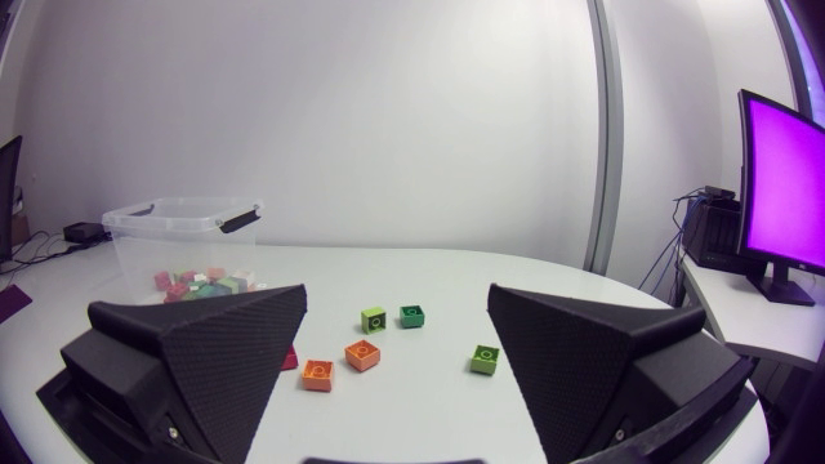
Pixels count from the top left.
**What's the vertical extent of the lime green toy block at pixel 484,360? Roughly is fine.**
I'd say 2 centimetres.

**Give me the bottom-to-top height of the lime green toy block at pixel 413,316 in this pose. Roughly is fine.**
It's 2 centimetres tall.

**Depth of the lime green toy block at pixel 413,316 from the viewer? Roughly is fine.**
It's 41 centimetres away.

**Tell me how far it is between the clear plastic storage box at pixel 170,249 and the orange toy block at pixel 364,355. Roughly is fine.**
Looks like 30 centimetres.

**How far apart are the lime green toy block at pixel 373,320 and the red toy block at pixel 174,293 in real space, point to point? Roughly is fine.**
Straight line: 31 centimetres.

